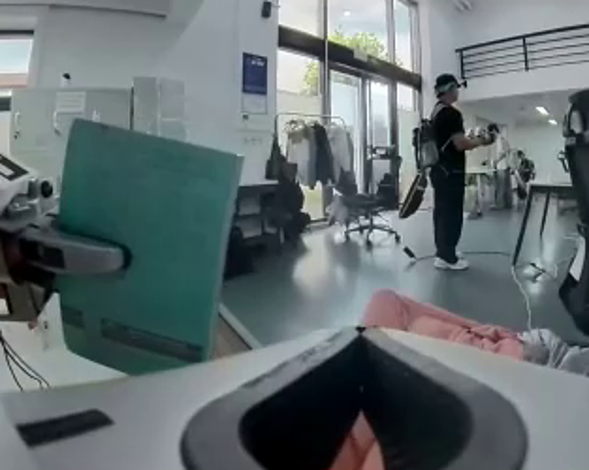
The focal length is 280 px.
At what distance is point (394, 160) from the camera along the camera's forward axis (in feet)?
11.146

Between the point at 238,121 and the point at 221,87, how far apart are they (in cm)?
40.1

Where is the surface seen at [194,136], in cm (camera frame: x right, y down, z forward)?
(-102.3, -94.6, 272.5)

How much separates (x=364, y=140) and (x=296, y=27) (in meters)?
2.067

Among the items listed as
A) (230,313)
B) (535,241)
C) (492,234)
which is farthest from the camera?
(492,234)

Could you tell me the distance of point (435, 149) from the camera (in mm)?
2029

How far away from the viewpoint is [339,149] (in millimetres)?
3369

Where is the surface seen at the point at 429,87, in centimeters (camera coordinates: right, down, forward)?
(265.5, -296.4, 471.2)

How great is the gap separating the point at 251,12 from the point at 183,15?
2.861 ft

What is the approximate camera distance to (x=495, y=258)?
2279 mm

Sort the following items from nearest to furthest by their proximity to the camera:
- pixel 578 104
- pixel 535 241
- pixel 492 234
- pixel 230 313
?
pixel 578 104
pixel 230 313
pixel 535 241
pixel 492 234

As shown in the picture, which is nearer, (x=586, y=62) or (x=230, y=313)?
(x=230, y=313)

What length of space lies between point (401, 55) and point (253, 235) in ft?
14.727

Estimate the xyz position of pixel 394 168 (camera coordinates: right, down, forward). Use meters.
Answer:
(1.273, -0.852, 3.400)

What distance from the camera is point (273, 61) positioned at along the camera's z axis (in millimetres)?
2961

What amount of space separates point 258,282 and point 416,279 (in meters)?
1.303

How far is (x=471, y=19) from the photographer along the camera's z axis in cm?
447.2

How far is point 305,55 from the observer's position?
3.510 metres

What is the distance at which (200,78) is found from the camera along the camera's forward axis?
103.78 inches

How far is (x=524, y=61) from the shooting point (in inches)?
152.42

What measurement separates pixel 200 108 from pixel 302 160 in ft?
4.144

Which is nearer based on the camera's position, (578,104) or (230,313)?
(578,104)

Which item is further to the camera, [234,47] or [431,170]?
[234,47]
